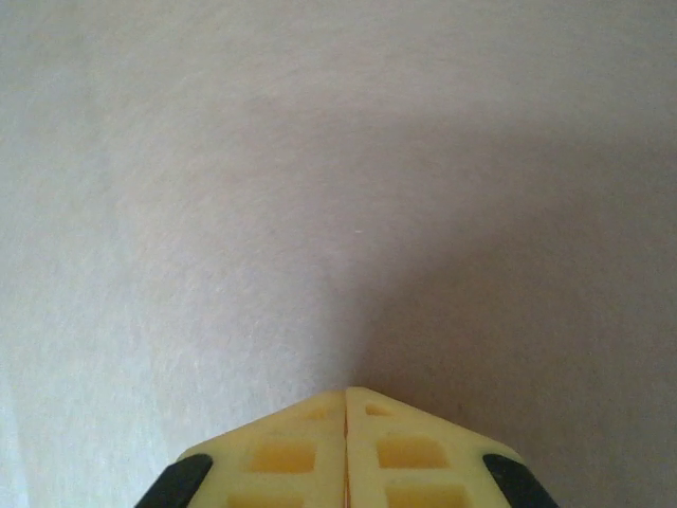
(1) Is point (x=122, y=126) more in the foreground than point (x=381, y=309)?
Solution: no
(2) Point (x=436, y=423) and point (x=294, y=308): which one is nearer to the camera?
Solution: Pretty sure it's point (x=436, y=423).
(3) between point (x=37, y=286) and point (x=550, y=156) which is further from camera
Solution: My answer is point (x=37, y=286).
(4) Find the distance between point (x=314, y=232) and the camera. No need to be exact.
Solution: I'd say 4 inches.
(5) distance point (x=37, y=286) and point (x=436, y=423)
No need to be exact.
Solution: About 5 inches, straight-line.
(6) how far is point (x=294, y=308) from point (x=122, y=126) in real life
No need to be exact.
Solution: The distance is about 3 inches.
